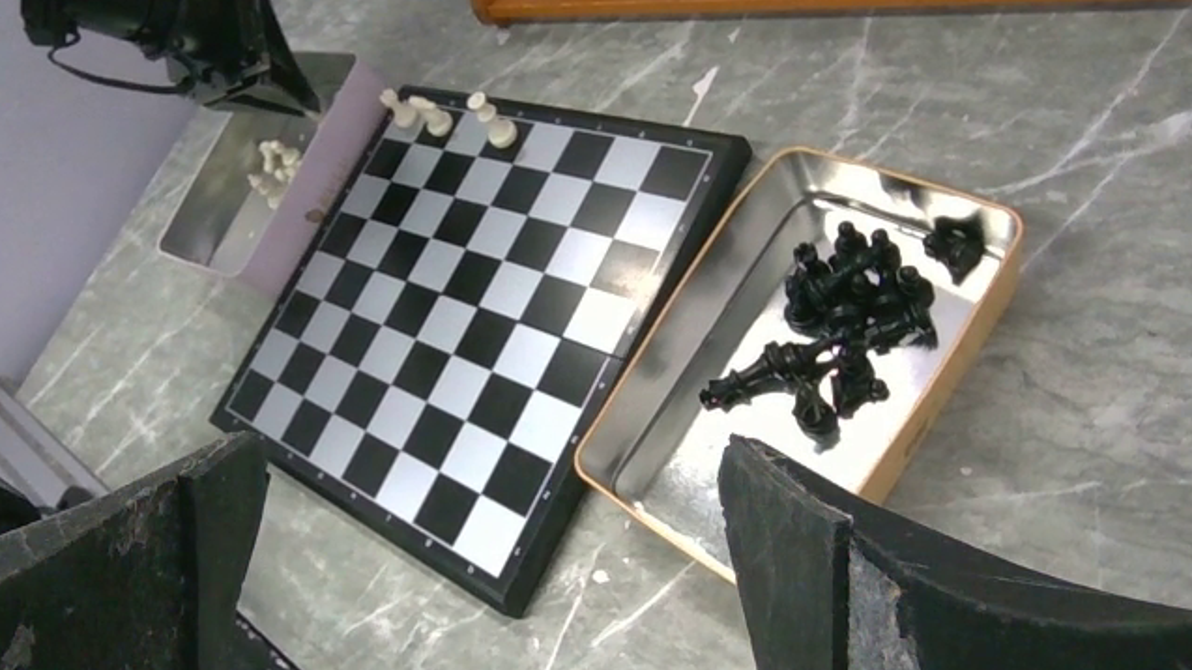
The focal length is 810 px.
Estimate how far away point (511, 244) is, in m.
0.492
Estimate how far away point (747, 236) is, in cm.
42.3
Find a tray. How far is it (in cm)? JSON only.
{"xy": [654, 446], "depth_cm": 41.3}
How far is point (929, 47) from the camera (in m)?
0.428
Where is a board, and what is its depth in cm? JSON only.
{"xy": [459, 319], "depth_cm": 48.8}
